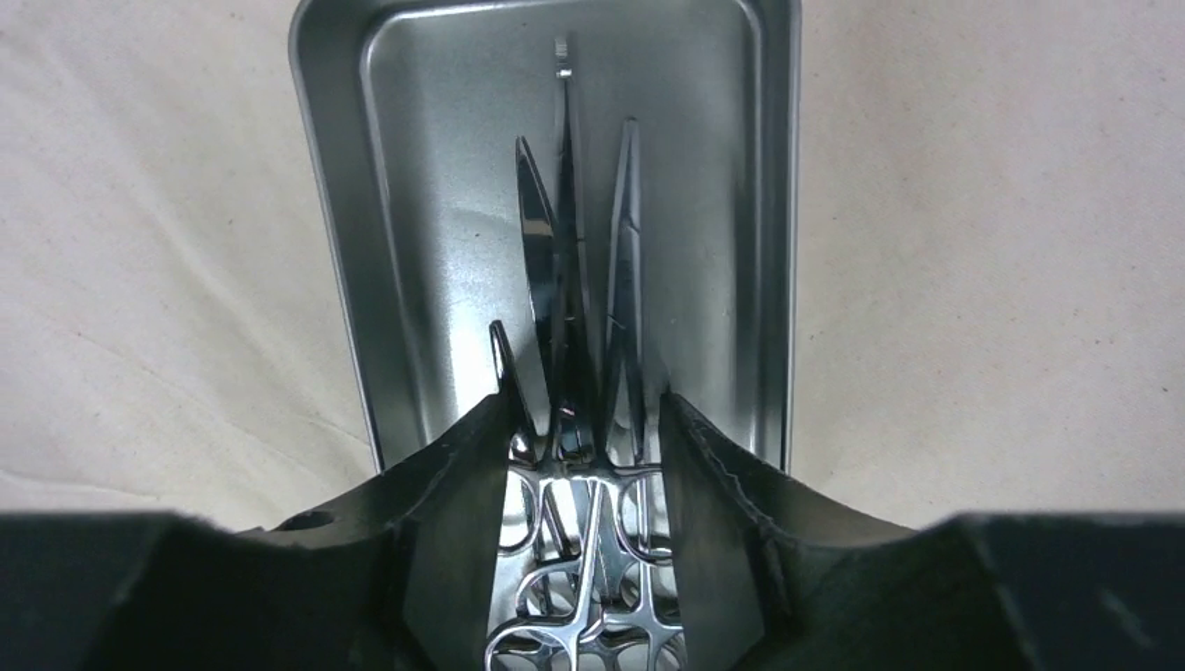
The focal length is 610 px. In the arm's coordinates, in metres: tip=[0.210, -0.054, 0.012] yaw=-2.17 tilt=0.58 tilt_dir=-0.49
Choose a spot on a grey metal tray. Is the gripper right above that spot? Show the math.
Grey metal tray: pixel (425, 83)
Where the gripper would land: (583, 405)
Gap right in the picture ≈ -0.034 m
Gap up in the picture ≈ 0.074 m
Picture right, in the arm's axes = (cos(yaw), sin(yaw)) = (cos(-2.17), sin(-2.17)) = (-0.564, -0.826)
Picture up, in the arm's axes = (-sin(yaw), cos(yaw)) = (0.826, -0.564)
Move = gap right * picture right + gap up * picture up = -0.034 * (-0.564, -0.826) + 0.074 * (0.826, -0.564) = (0.080, -0.014) m
Target = tip + move = (0.210, -0.054) + (0.080, -0.014) = (0.290, -0.068) m
Distance to move = sqrt(0.080^2 + (-0.014)^2) = 0.081 m
Lined up (within 0.02 m)? 0.081 >= 0.02, so no
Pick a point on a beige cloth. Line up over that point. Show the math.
Beige cloth: pixel (990, 376)
Where the gripper would land: (583, 405)
Gap right in the picture ≈ 0.097 m
Gap up in the picture ≈ 0.011 m
Picture right, in the arm's axes = (cos(yaw), sin(yaw)) = (cos(-2.17), sin(-2.17)) = (-0.564, -0.826)
Picture up, in the arm's axes = (-sin(yaw), cos(yaw)) = (0.826, -0.564)
Move = gap right * picture right + gap up * picture up = 0.097 * (-0.564, -0.826) + 0.011 * (0.826, -0.564) = (-0.046, -0.086) m
Target = tip + move = (0.210, -0.054) + (-0.046, -0.086) = (0.164, -0.140) m
Distance to move = sqrt((-0.046)^2 + (-0.086)^2) = 0.098 m
Already lined up (within 0.02 m)? 0.098 >= 0.02, so no
